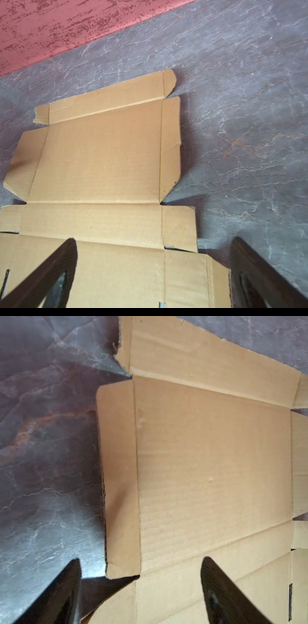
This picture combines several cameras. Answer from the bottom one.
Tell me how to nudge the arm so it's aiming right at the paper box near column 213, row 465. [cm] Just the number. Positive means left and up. -8.3, +0.5
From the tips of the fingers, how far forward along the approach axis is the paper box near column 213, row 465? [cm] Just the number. 11.1
